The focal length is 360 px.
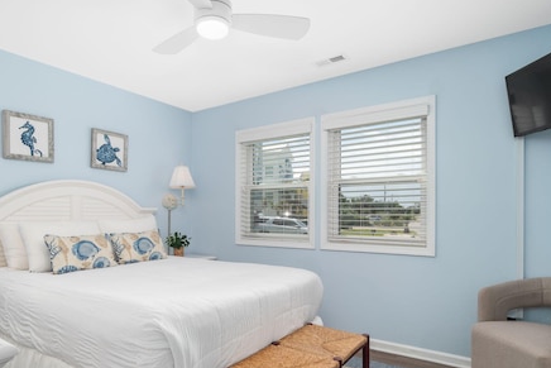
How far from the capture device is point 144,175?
4085 mm

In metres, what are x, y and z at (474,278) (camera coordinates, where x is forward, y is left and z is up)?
(2.90, -1.55, -0.75)

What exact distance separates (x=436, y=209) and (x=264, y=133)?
192cm

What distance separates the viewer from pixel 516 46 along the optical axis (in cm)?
290

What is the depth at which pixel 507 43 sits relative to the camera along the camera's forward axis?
115 inches

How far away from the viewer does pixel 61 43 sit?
287 cm

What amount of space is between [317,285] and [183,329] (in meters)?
1.29

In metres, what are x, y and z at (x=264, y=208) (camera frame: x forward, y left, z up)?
(4.17, 0.13, -0.29)

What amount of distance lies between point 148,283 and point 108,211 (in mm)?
1775

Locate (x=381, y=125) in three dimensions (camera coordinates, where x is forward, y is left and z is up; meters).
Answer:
(3.46, -0.96, 0.52)

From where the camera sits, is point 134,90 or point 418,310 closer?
point 418,310

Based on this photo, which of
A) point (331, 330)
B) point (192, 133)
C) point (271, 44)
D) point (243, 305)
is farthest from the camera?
point (192, 133)

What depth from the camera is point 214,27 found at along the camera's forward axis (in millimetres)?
2132

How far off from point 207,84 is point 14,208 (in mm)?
2108

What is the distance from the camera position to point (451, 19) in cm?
269

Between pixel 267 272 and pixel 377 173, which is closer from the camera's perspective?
pixel 267 272

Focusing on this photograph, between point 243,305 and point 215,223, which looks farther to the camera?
point 215,223

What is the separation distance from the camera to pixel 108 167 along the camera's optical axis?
145 inches

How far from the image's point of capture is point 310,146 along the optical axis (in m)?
3.80

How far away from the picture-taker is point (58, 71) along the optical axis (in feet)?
10.9

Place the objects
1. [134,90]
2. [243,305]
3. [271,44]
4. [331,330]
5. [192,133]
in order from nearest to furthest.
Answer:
[243,305]
[331,330]
[271,44]
[134,90]
[192,133]

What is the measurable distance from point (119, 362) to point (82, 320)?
1.11 feet

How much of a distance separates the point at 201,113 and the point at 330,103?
5.87 ft
